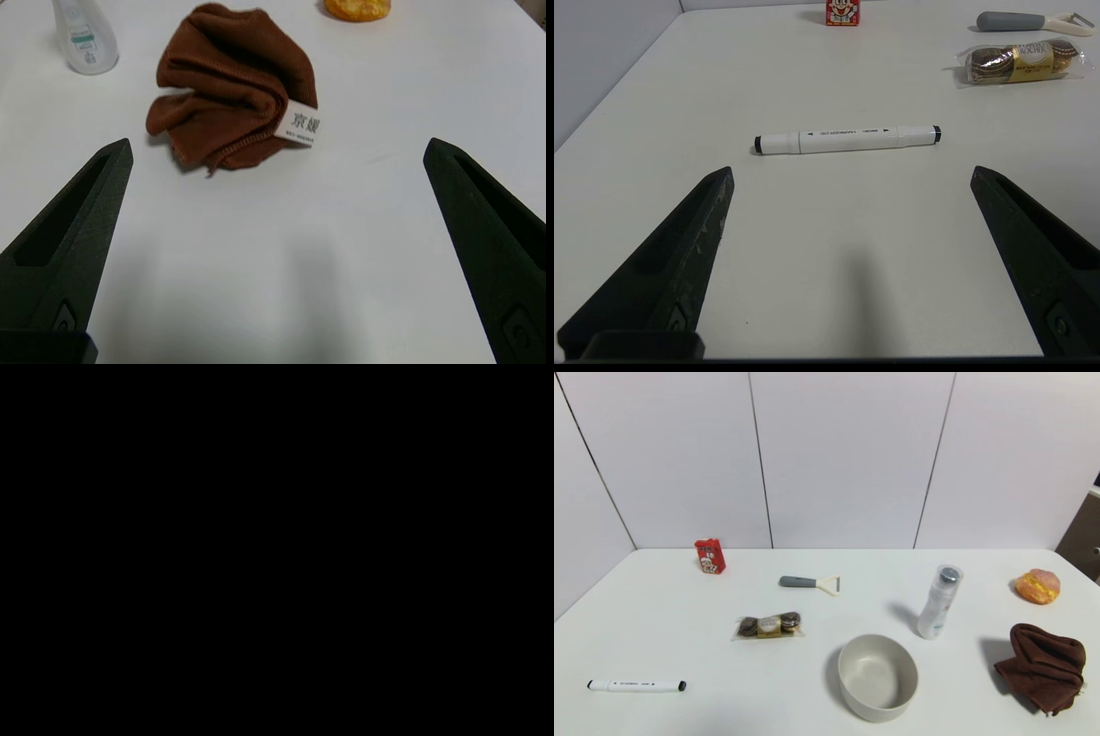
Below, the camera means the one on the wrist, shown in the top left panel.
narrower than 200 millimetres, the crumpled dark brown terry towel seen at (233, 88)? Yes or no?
Yes.

